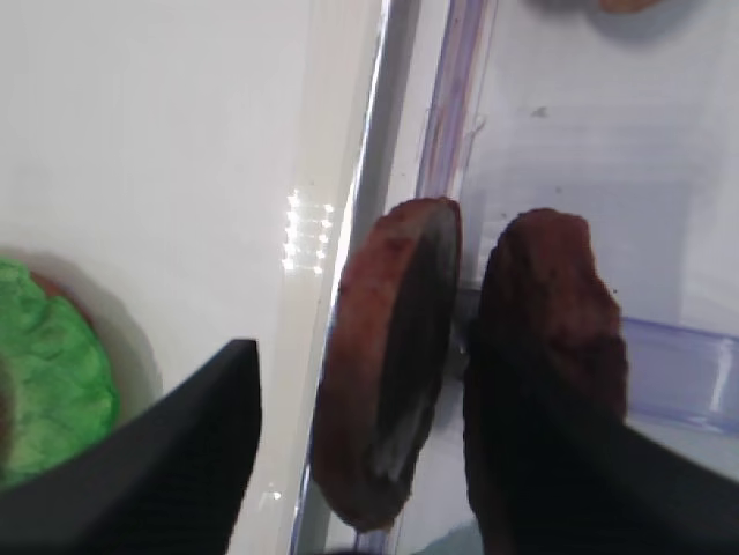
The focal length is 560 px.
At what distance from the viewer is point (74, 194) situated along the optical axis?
21.5cm

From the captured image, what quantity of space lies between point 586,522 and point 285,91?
174mm

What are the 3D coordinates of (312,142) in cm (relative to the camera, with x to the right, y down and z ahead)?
(-2.2, -4.2, 20.5)

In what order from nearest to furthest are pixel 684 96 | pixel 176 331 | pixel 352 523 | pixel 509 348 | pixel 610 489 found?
pixel 610 489 < pixel 509 348 < pixel 352 523 < pixel 684 96 < pixel 176 331

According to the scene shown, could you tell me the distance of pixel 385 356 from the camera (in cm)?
11.5

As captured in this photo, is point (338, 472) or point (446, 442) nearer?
point (338, 472)

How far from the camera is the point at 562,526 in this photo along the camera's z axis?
0.075m

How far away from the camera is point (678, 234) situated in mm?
195

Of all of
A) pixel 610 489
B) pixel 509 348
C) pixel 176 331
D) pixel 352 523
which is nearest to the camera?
pixel 610 489

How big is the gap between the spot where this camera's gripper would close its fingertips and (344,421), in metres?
0.012

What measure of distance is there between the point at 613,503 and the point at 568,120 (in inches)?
6.26

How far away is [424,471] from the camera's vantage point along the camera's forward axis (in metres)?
0.209

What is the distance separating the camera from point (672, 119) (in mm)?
193

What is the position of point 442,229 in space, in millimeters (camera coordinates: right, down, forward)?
(19, -8, 153)

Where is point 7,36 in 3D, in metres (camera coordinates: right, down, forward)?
(-0.137, -0.083, 0.212)

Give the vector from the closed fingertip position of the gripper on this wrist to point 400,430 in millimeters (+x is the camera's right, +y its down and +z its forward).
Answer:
(7, 17, 16)

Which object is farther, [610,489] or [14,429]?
[14,429]

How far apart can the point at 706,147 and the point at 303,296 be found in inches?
5.86

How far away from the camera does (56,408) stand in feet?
0.652

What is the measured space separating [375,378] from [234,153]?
0.124 m

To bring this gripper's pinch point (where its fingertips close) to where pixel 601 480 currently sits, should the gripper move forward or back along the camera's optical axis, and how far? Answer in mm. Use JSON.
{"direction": "back", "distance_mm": 55}

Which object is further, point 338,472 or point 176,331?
point 176,331

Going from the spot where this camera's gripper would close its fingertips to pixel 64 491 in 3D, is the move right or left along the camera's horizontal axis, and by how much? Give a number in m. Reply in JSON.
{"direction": "left", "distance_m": 0.035}

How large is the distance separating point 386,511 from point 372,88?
136 mm

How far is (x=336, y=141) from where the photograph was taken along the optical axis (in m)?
0.204

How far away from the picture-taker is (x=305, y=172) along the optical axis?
206 millimetres

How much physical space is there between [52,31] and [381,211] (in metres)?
0.139
